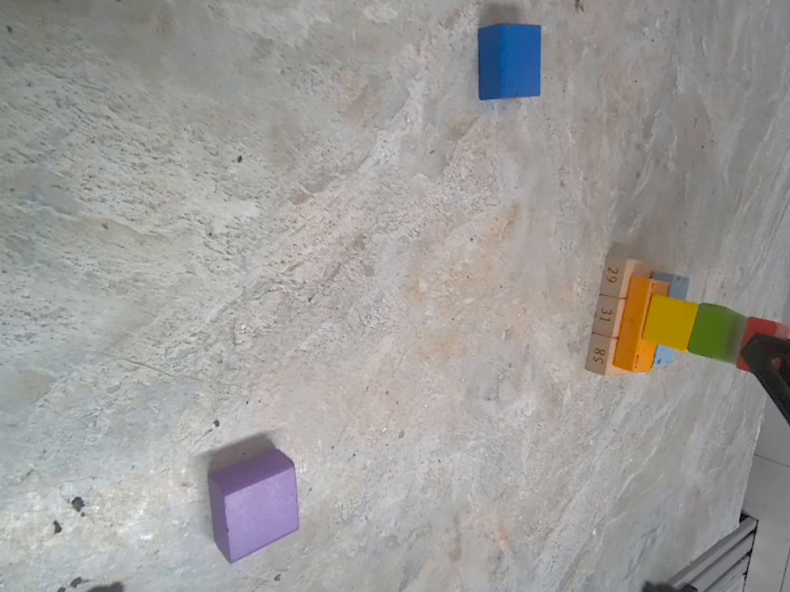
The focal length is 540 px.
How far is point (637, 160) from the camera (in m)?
0.372
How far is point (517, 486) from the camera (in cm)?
34.8
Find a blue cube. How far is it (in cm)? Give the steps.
Location: (509, 41)
Opposite edges: (478, 62), (540, 62)
Apparent span = 540 - 478 = 62 px
True span: about 3.0 cm
Distance = focal length * true span / apparent span = 540 * 3.0 / 62 = 26.1 cm
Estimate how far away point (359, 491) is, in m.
0.259
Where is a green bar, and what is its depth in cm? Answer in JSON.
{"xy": [720, 325], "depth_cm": 33.0}
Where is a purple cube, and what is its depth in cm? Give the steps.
Location: (255, 508)
Opposite edges: (239, 462), (270, 543)
Apparent span = sqrt((270 - 239)^2 + (543 - 462)^2) = 87 px
True span: about 3.2 cm
Distance = focal length * true span / apparent span = 540 * 3.2 / 87 = 19.9 cm
